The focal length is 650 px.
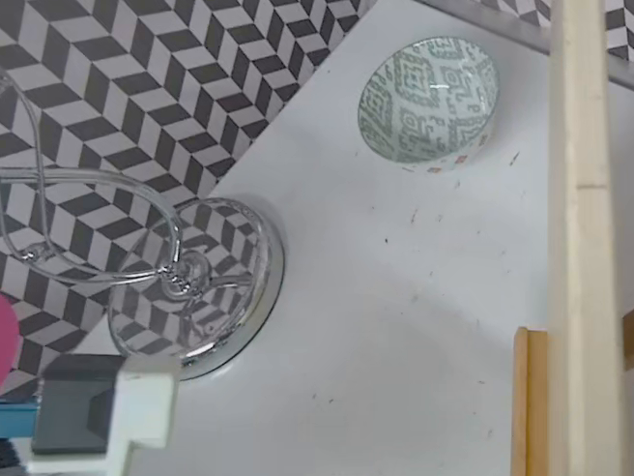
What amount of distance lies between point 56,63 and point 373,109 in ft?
0.813

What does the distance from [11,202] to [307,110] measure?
25.1 cm

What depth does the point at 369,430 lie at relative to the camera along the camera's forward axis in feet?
1.558

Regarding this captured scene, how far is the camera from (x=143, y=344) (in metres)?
0.589

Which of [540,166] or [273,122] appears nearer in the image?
[540,166]

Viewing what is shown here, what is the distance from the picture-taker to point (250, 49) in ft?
2.249

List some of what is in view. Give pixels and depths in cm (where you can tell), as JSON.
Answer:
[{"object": "tabletop", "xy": [407, 392], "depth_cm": 47.4}, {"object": "upright board", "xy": [582, 210]}, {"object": "patterned bowl", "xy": [427, 103], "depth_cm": 58.0}]

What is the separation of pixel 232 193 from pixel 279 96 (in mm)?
136

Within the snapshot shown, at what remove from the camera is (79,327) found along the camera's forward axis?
712mm

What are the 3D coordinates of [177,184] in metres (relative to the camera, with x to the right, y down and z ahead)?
(-0.125, -0.051, 0.701)

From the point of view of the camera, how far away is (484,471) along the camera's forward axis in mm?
423

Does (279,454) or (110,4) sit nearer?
(279,454)

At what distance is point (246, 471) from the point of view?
0.507 m

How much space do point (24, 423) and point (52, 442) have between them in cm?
1.3

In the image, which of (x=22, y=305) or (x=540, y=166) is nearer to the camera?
(x=540, y=166)

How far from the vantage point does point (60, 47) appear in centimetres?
57.2

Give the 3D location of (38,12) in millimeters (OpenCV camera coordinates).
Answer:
(-195, -158, 552)

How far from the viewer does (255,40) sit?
68.5 centimetres
